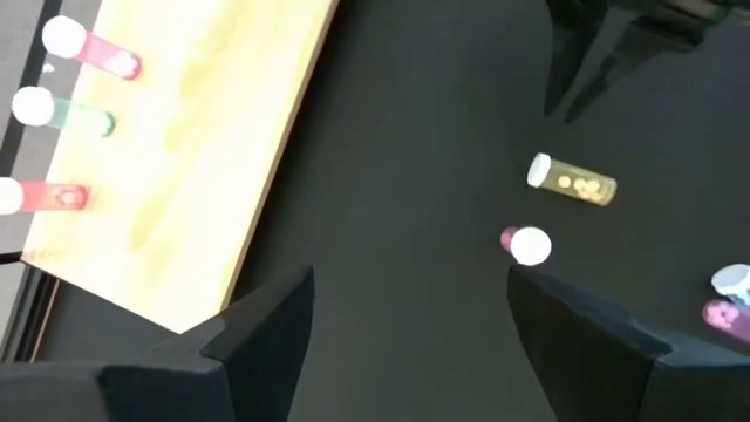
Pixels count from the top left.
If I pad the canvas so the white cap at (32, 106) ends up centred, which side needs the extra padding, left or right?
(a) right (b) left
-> b
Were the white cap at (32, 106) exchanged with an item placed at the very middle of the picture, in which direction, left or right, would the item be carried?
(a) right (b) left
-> b
